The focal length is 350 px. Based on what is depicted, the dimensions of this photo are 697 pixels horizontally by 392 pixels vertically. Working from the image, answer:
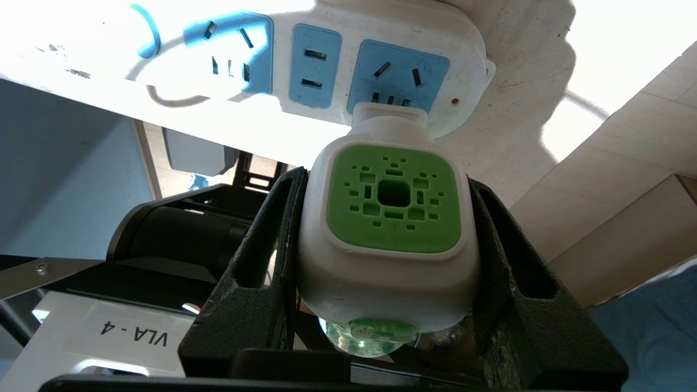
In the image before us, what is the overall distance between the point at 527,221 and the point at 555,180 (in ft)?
0.778

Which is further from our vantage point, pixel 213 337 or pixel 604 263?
pixel 604 263

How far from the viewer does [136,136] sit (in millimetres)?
1218

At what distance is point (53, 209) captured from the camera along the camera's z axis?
88.3cm

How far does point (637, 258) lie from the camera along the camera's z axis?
46.19 inches

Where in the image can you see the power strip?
(348, 66)

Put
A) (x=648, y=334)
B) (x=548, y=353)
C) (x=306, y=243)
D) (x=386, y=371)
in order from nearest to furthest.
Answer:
(x=548, y=353)
(x=306, y=243)
(x=386, y=371)
(x=648, y=334)

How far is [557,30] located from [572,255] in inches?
61.33

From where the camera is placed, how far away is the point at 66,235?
93.6 cm

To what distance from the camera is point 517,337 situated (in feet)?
0.264

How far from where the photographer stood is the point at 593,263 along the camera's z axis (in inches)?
52.39

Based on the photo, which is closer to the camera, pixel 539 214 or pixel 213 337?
pixel 213 337

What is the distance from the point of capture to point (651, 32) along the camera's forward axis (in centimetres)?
14.8

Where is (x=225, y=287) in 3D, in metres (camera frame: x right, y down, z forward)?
(-0.030, 0.022, 0.085)

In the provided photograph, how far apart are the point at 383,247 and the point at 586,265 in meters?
1.578

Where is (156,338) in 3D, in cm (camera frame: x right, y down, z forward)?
(-19.0, 14.0, 34.3)

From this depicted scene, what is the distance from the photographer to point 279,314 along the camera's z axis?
8.2 cm

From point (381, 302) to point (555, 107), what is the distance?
145 mm
